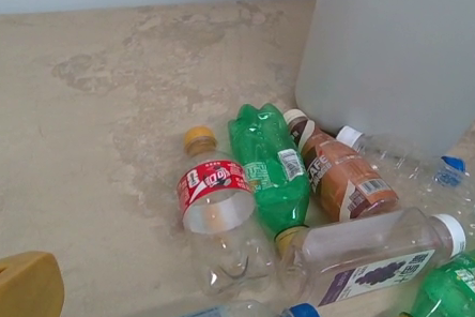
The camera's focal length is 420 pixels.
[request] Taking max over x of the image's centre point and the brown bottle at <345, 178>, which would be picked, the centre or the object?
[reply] The object
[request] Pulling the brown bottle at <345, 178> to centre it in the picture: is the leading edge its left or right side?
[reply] Left
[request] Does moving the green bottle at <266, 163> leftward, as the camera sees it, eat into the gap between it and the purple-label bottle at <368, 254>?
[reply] No
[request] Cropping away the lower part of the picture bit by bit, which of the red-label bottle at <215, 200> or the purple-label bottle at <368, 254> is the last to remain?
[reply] The red-label bottle
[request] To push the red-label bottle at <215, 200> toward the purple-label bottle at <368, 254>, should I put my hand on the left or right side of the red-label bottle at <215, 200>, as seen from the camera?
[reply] Left
